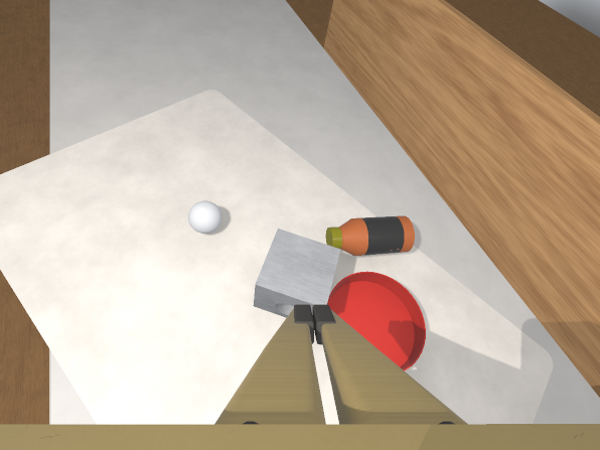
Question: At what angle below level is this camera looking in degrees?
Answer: 56 degrees

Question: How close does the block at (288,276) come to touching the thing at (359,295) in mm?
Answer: 5 mm

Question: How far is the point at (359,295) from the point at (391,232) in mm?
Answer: 91 mm

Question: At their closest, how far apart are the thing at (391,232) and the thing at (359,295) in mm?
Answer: 26 mm

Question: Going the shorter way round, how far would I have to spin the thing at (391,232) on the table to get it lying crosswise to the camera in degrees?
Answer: 9 degrees

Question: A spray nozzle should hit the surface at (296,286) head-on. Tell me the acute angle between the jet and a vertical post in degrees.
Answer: 0 degrees

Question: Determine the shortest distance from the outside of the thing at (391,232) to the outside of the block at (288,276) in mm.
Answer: 24 mm

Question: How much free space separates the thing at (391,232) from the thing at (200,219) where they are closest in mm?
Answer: 140 mm

